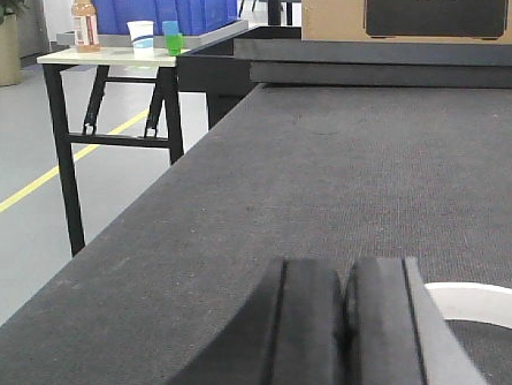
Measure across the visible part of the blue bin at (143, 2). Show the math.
True span ≈ 46.3 cm
Edges: (92, 2), (236, 2)
Apparent span = 236 − 92 = 144 px
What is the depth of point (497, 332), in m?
0.36
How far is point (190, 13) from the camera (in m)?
1.60
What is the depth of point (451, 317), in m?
0.38
